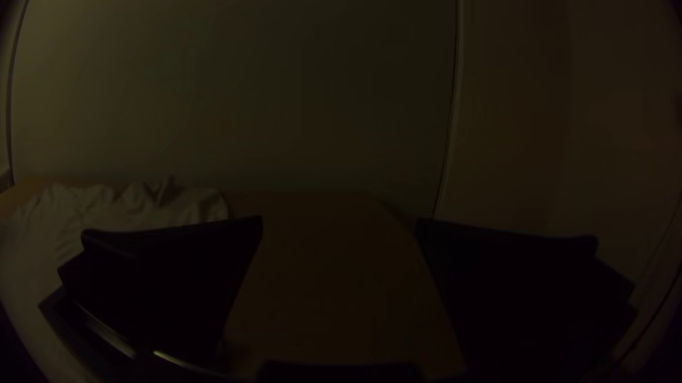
- less depth (pixel (x=344, y=259) vs pixel (x=230, y=149)): pixel (x=344, y=259)
- pixel (x=260, y=137) depth from viewpoint (m): 0.549
- pixel (x=289, y=171) depth estimate (m): 0.586
